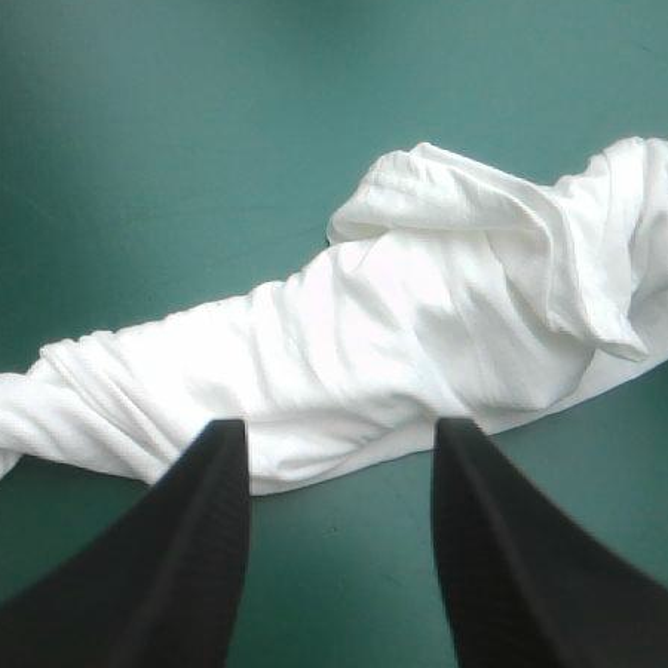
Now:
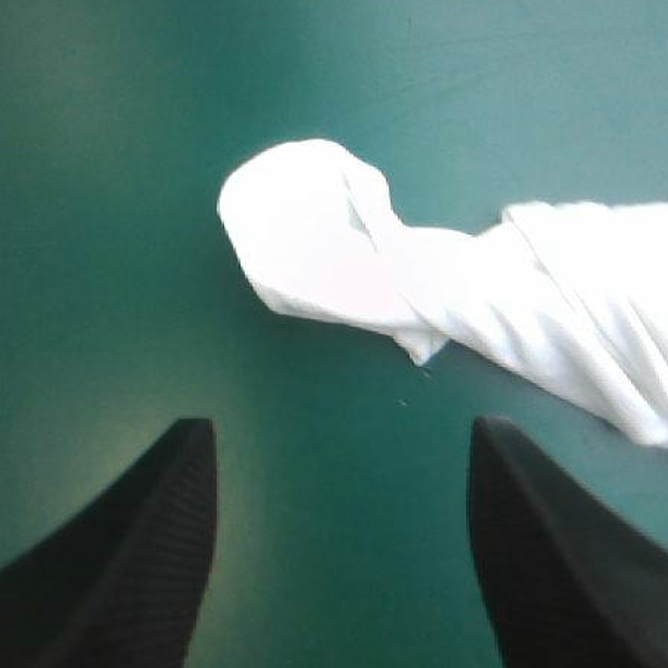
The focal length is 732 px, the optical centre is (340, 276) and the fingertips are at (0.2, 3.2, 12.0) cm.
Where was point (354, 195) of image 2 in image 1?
out of view
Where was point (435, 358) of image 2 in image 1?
[11, 472]
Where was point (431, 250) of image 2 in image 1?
out of view
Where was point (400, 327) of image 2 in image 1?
out of view
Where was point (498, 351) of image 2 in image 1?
[43, 448]
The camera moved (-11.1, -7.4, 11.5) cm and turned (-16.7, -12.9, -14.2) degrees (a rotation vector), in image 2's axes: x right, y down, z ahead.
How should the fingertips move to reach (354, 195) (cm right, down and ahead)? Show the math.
Same point in image 1: out of view, so can't triangulate
Depth ≈ 25.2 cm
Right of the camera = (x − centre x) × depth / focal length = (354 − 340) × 25.2 / 732 = 0.5 cm
Down from the camera = (y − centre y) × depth / focal length = (195 − 276) × 25.2 / 732 = -2.8 cm
From the fingertips = (right, down, depth) − fingertips = (0.5, -2.8, 25.2) − (0.2, 3.2, 12.0) = (0.3, -6.0, 13.2) cm
Between the fingers? no
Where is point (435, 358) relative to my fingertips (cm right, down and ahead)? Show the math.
Same point in image 1: (11, 472)
Lens distortion: small
Without the rotation = (11, 472) rotated by (16.7, 12.9, 14.2) degrees = (189, 190)
Disparity in x = 189 − 435 = -246 px
Pixels from centre = 189 − 340 = -151 px
Depth = (focal length × move right − pixels from centre × move ahead) / disparity = (732 × (-11.1) − (-151) × 11.5) / (-246) = (-8125.2 − (-1736.5)) / (-246) = -6388.7 / (-246) = 26.0 cm
Right of the camera = (x − centre x) × depth / focal length = (435 − 340) × 26.0 / 732 = 3.4 cm
Down from the camera = (y − centre y) × depth / focal length = (358 − 276) × 26.0 / 732 = 2.9 cm
From the fingertips = (right, down, depth) − fingertips = (3.4, 2.9, 26.0) − (0.2, 3.2, 12.0) = (3.2, -0.3, 14.0) cm
Between the fingers? no
